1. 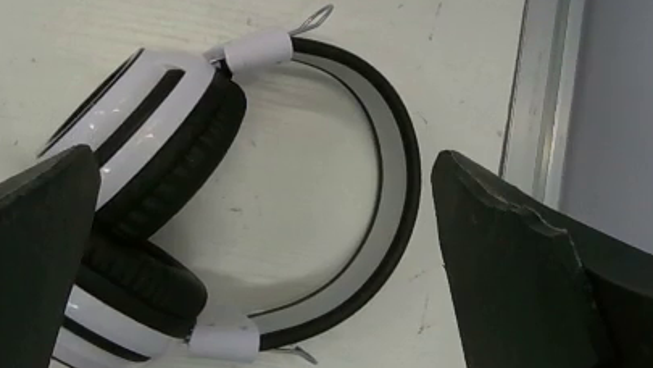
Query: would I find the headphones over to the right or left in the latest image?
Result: left
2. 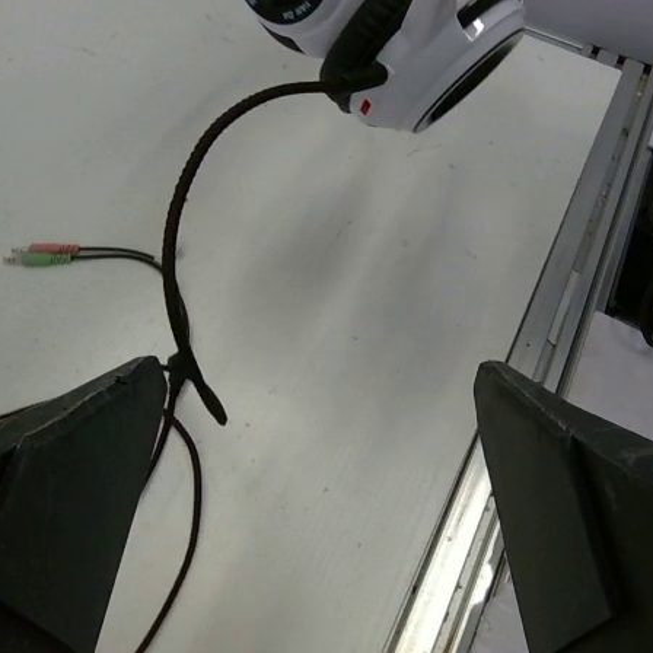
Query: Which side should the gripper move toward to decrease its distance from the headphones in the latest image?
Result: right
